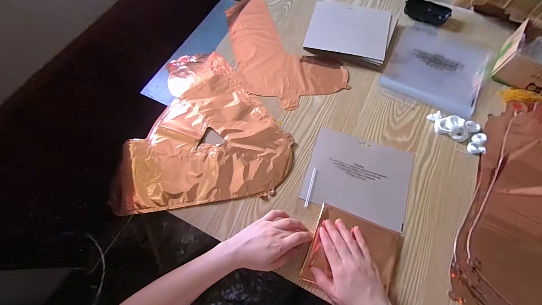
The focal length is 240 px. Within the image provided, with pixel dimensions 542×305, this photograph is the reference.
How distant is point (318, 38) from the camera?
60.9cm

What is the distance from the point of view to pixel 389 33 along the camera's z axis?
59.7 cm

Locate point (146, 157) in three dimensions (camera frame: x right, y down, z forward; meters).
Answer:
(-0.261, 0.011, 0.506)

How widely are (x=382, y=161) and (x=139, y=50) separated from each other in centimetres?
90.6

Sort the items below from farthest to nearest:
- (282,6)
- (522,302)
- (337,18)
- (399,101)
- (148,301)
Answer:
(282,6)
(337,18)
(399,101)
(522,302)
(148,301)

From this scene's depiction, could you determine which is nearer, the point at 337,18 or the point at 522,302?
the point at 522,302

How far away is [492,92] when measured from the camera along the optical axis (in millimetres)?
541

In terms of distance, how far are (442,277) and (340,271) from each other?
18.2 cm

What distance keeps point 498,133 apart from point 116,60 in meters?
1.079

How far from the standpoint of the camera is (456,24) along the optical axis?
0.643m

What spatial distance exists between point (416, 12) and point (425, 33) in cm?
6.1

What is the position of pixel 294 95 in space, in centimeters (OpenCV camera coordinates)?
(5.5, -13.5, 56.5)

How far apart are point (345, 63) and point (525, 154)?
1.293ft

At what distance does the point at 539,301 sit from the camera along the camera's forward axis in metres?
0.386

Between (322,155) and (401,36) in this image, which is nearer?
(322,155)

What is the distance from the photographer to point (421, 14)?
639mm

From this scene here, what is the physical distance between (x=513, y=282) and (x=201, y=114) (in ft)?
2.147

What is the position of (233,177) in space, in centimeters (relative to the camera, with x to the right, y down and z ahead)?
(-7.6, 5.0, 48.6)

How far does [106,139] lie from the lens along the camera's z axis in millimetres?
867

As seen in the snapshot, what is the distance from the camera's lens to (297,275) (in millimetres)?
407

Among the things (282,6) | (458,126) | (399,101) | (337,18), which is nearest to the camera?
(458,126)

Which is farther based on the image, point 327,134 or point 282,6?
point 282,6

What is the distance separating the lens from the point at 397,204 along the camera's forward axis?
0.454m
